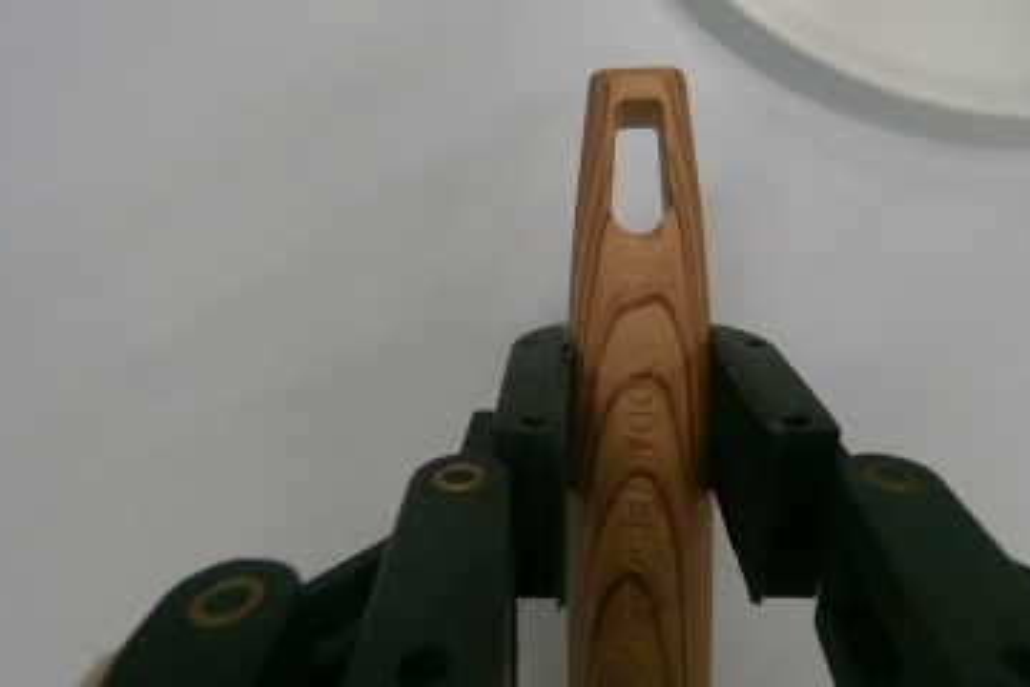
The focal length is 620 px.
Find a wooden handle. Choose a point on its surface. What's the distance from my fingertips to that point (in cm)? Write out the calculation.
Where the fingertips would meet: pixel (625, 385), depth: about 11.4 cm
Wooden handle: pixel (639, 287), depth: about 9.5 cm
Forward = object depth - fingertip depth = 9.5 - 11.4 = -1.9 cm
Right of the fingertips: about 0.1 cm
Down from the fingertips: about -1.6 cm
Total distance = sqrt(forward^2 + right^2 + down^2) = sqrt((-1.9)^2 + 0.1^2 + (-1.6)^2) = 2.5 cm
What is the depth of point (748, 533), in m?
0.082
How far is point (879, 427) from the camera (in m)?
0.143
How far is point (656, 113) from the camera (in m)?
0.103
